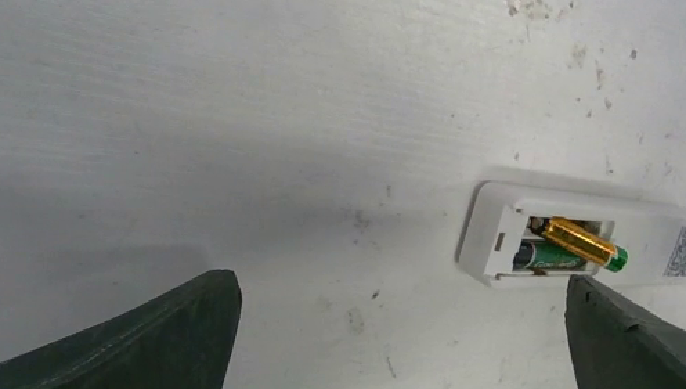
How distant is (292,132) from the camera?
173 mm

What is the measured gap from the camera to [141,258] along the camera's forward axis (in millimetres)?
164

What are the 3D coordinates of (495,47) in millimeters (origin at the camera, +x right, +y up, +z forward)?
(51, 49, 197)

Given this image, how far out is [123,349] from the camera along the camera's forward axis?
0.098m

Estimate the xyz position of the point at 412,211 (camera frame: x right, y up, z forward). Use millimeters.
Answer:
(24, -6, 203)

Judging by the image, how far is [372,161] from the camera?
189 mm

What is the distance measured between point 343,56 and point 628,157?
0.494ft

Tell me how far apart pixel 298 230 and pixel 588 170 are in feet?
0.432

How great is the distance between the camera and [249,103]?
0.164 m

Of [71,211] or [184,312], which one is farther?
[71,211]

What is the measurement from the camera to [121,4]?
5.62 inches

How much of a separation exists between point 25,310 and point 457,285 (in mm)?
140

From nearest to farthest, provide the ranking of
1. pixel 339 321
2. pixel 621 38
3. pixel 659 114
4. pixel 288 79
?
1. pixel 288 79
2. pixel 339 321
3. pixel 621 38
4. pixel 659 114

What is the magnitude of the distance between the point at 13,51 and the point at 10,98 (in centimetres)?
1.0

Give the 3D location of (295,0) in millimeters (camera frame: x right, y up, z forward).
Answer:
(-12, 50, 161)

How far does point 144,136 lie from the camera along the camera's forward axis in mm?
154

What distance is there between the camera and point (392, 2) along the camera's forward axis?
0.570 feet

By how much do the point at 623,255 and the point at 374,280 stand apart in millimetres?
106

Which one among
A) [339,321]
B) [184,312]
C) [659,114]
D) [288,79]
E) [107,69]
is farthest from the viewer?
[659,114]

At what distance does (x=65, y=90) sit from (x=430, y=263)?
0.418ft

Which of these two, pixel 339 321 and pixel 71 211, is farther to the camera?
pixel 339 321

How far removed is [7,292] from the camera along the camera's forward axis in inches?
5.97

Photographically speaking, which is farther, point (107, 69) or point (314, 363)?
point (314, 363)
